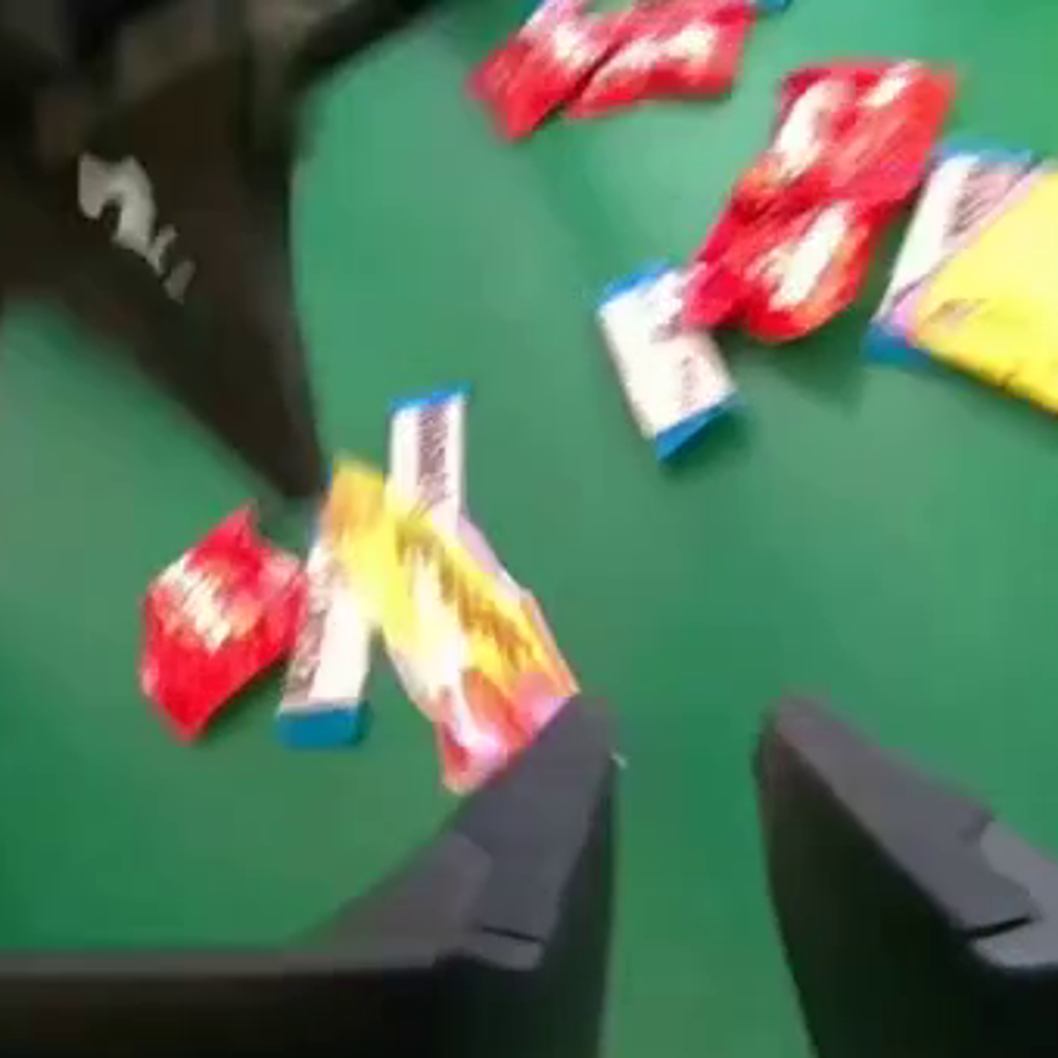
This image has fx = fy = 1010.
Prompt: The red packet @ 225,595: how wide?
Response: Somewhere near 0.074m.

